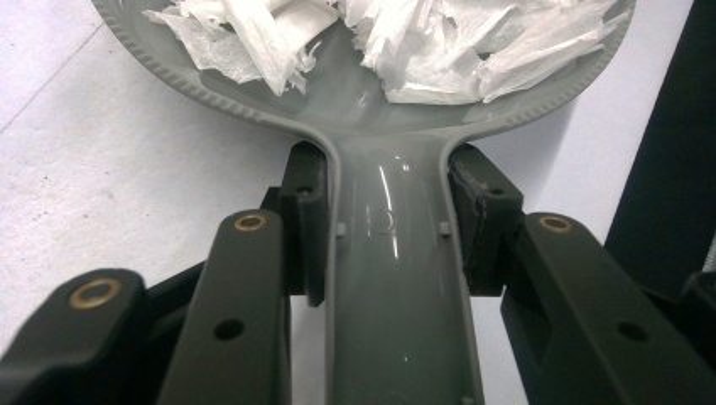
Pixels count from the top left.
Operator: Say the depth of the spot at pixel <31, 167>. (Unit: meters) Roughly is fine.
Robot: 0.12
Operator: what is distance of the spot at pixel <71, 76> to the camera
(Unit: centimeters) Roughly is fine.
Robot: 13
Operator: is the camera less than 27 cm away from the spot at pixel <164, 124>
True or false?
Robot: true
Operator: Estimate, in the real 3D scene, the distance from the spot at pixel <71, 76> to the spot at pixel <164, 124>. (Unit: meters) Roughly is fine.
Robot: 0.04
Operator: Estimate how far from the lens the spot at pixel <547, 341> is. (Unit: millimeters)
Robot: 65
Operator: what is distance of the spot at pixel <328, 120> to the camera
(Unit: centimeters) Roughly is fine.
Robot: 12
